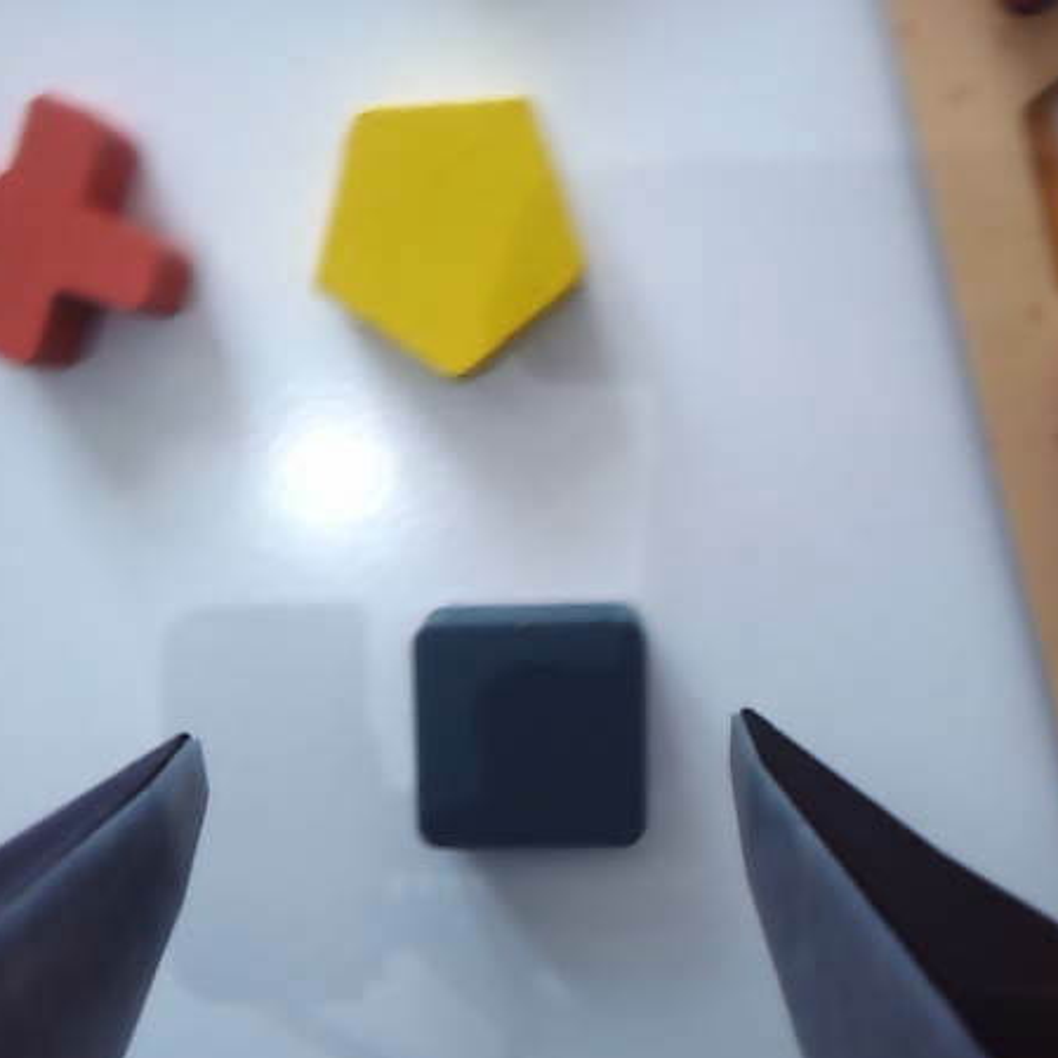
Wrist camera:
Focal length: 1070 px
Prompt: Tell me how wide the cube is. (in millimetres)
Response: 32 millimeters.

